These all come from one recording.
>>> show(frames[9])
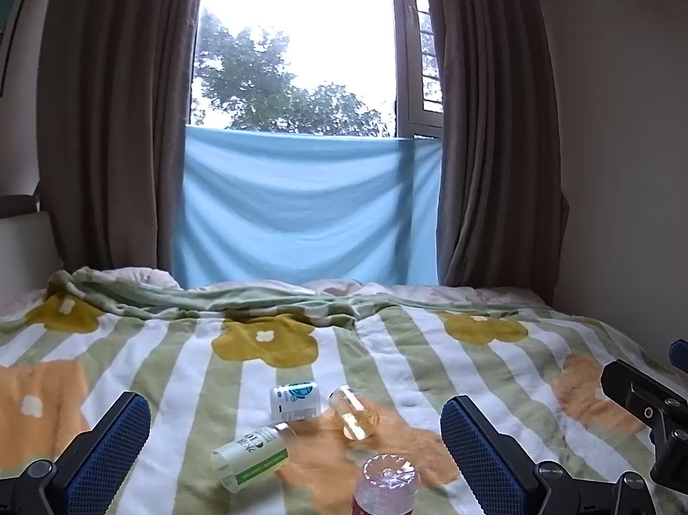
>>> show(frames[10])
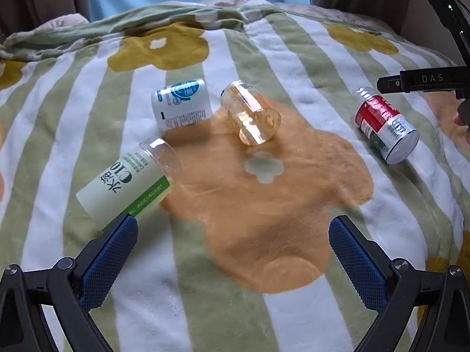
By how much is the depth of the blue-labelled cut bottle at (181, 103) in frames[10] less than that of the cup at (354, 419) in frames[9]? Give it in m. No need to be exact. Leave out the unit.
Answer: 0.22
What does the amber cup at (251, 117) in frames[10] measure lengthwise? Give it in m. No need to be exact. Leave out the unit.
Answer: 0.09
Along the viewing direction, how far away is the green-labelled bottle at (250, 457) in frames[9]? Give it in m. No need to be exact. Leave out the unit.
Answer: 0.39
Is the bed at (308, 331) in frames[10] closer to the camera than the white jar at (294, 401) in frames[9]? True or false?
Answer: true
